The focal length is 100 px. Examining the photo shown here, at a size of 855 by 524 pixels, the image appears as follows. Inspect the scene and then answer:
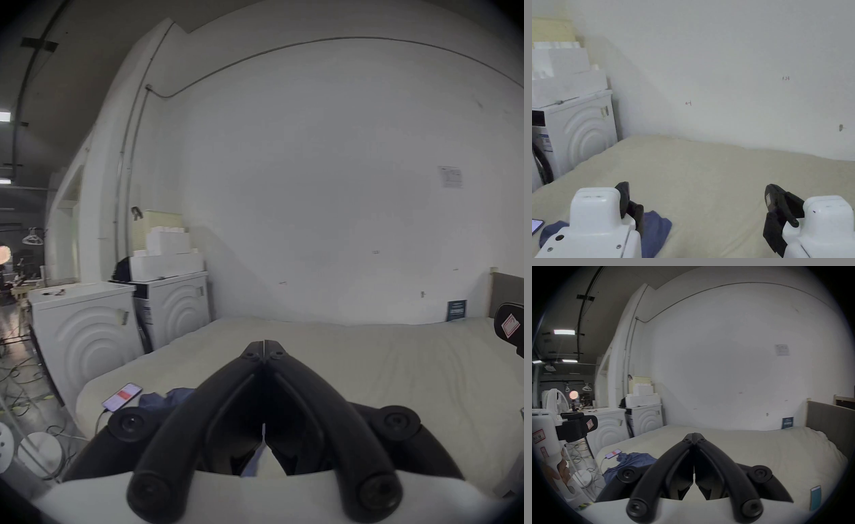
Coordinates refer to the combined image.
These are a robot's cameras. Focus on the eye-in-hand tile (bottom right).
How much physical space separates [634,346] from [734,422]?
8.727ft

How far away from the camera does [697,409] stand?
1385mm

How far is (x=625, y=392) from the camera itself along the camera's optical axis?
1.738m

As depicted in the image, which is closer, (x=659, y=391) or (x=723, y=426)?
(x=723, y=426)

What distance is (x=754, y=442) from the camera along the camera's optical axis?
680 millimetres

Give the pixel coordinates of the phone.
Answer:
(613, 453)

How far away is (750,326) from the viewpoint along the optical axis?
944 millimetres

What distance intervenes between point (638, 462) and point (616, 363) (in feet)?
6.534

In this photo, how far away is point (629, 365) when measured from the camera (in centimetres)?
182.0

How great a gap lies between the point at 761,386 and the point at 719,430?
0.746 meters

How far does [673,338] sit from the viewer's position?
1576mm

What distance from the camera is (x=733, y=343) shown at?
43.01 inches

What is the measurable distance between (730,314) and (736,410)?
1.434m

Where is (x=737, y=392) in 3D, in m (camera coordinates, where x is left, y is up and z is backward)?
(-0.540, 0.030, -1.112)

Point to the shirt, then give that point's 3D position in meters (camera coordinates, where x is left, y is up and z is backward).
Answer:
(631, 459), at (0.460, -0.484, -0.508)

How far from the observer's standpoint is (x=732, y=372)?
1127 mm

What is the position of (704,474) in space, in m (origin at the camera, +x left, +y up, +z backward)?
(-0.011, -0.073, -0.068)

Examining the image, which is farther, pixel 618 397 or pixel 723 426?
pixel 618 397

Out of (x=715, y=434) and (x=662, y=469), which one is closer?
(x=662, y=469)
